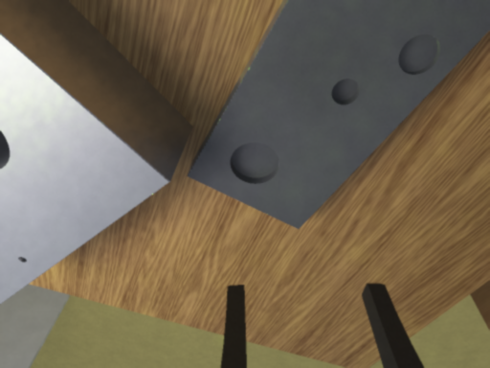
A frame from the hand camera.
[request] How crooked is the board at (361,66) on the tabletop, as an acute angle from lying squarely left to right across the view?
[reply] 61°
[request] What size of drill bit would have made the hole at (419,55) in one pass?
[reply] 2 centimetres
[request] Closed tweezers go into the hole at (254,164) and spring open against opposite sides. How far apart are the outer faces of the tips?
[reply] 3 centimetres
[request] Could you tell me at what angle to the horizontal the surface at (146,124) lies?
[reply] 90°
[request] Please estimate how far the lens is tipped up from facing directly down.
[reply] 37°
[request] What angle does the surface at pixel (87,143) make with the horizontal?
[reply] 0°
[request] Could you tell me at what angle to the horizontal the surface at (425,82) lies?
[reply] 0°
